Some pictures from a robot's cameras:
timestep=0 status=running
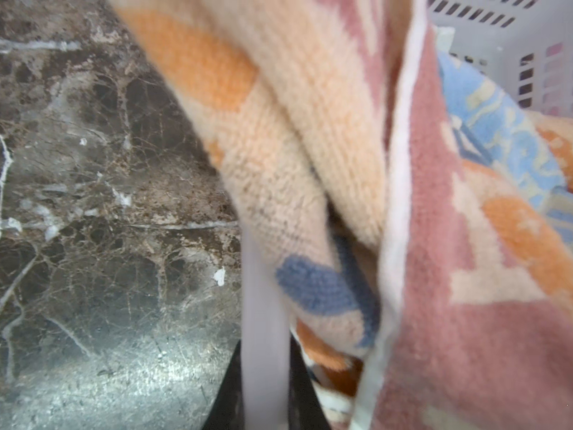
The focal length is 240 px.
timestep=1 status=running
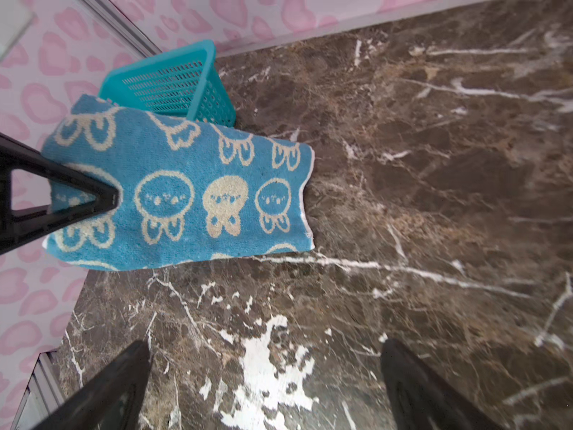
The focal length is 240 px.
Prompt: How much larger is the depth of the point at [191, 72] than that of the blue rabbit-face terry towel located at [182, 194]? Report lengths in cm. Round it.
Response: About 17 centimetres

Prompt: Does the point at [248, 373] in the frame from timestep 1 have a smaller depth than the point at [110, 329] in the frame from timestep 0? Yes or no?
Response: No

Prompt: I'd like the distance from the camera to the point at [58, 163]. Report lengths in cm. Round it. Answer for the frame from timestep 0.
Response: About 13 centimetres

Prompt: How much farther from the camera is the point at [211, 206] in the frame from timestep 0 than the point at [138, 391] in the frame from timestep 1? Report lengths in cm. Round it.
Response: 7 centimetres

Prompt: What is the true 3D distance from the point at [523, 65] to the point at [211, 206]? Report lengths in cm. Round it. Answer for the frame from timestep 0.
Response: About 27 centimetres

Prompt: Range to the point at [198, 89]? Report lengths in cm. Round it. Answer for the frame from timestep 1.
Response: About 30 centimetres

